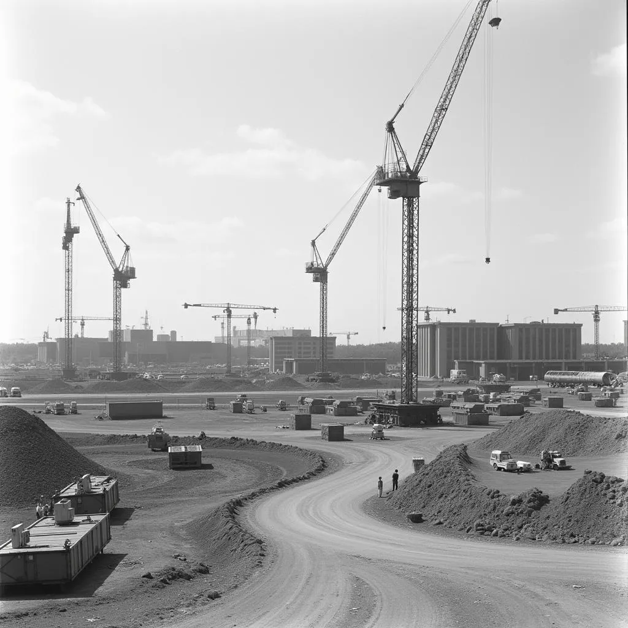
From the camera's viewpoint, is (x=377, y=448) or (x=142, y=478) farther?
(x=377, y=448)

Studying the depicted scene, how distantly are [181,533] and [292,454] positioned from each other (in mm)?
30761

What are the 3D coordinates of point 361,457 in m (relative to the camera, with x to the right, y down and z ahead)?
(4.20, 12.67, 66.50)

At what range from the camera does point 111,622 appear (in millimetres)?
25359

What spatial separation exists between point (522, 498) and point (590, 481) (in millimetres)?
3584

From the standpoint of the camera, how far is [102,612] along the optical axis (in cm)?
2638

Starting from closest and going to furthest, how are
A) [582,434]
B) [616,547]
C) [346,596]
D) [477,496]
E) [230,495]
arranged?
[346,596] → [616,547] → [477,496] → [230,495] → [582,434]

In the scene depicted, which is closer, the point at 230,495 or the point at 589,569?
the point at 589,569

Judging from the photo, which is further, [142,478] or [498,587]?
[142,478]

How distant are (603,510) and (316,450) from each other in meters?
39.0

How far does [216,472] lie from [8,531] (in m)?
22.3

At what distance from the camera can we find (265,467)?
63.0 meters

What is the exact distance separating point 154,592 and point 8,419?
28.4 metres

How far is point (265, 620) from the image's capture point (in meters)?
25.2

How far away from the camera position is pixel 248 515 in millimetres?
42219

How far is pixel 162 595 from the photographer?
28281 mm

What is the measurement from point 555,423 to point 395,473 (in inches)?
882

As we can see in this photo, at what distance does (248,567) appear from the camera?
3161cm

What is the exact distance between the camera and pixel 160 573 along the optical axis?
30531 millimetres

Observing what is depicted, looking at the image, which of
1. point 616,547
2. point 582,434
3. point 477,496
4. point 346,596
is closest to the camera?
point 346,596

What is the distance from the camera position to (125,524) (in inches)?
1640

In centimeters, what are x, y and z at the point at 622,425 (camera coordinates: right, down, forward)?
(2495, 899, 6075)

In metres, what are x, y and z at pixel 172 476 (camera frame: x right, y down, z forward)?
(-10.96, 12.57, 58.03)
